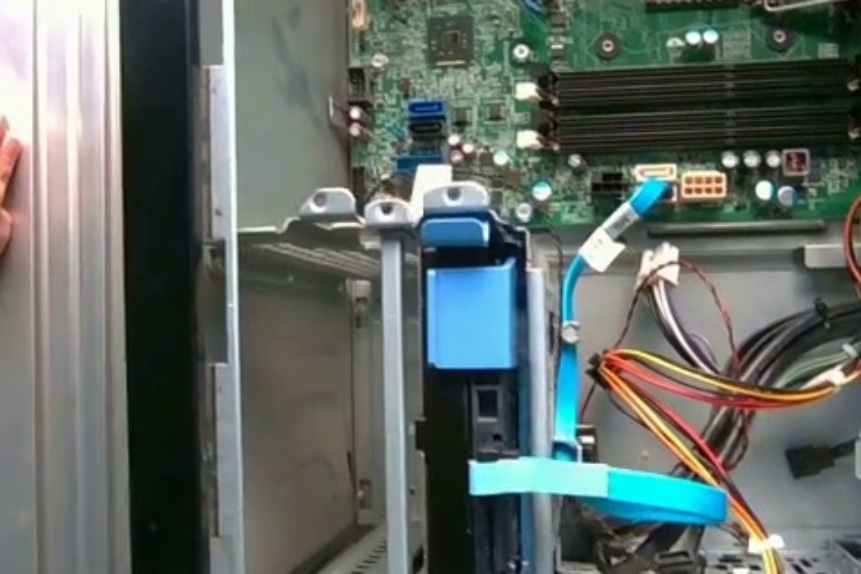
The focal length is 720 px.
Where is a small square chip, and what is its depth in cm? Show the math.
Position in the image: (449, 33)
Edge pixels: (450, 17), (450, 66)
Apparent size = 66 − 17 = 49 px
True size ≈ 2.3 cm
Depth = focal length × true size ÷ apparent size = 720 × 2.3 ÷ 49 = 33.8 cm
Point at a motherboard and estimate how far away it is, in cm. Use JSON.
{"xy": [567, 51], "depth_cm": 32.3}
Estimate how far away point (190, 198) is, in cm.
17.7
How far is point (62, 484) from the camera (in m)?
0.37
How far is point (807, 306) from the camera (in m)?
0.33
